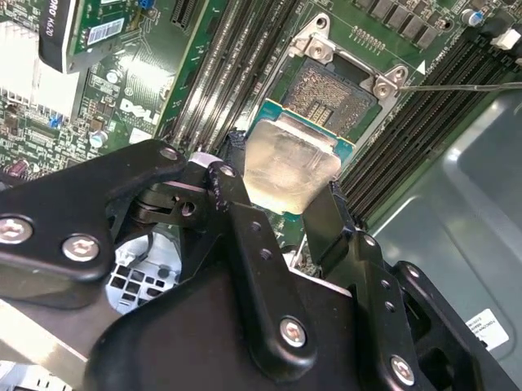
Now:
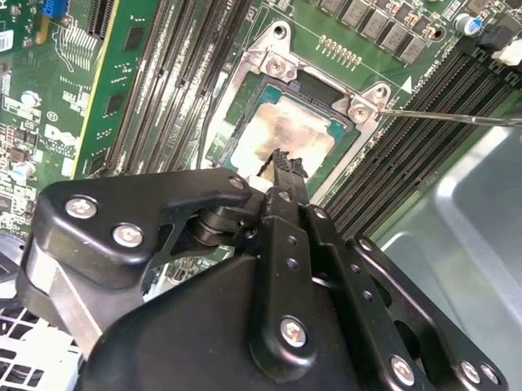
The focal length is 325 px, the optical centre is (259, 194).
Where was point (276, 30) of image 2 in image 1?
[318, 21]
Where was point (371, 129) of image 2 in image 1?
[391, 105]
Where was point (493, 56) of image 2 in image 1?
[491, 42]
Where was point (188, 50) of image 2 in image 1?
[247, 37]
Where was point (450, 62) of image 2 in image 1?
[457, 48]
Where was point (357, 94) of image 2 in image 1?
[381, 75]
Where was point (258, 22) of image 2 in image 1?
[305, 14]
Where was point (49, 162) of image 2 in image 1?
[120, 131]
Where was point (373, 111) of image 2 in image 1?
[393, 88]
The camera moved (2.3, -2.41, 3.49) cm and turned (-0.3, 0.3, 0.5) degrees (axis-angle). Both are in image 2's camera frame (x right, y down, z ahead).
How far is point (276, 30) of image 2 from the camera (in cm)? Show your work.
Same point in image 1: (318, 21)
Lens distortion: small
Without the rotation = (318, 21) rotated by (0.3, -0.3, -0.5) degrees = (315, 18)
Shift in x = 315 - 276 = 39 px
Pixels from centre = 315 - 259 = 56 px
Depth = (focal length × move right - pixels from centre × move ahead) / shift = (325 × 2.3 - 56 × 3.49) / 39 = (747.5 - 195.44) / 39 = 552.06 / 39 = 14.2 cm
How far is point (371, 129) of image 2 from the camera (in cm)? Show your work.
Same point in image 1: (391, 105)
Lens distortion: small
Without the rotation = (391, 105) rotated by (0.3, -0.3, -0.5) degrees = (388, 102)
Shift in y = 102 - 129 = -27 px
Pixels from centre = 102 - 194 = -92 px
Depth = (focal length × move down - pixels from centre × move ahead) / shift = (325 × (-2.41) - (-92) × 3.49) / (-27) = (-783.25 - (-321.08)) / (-27) = -462.17 / (-27) = 17.1 cm
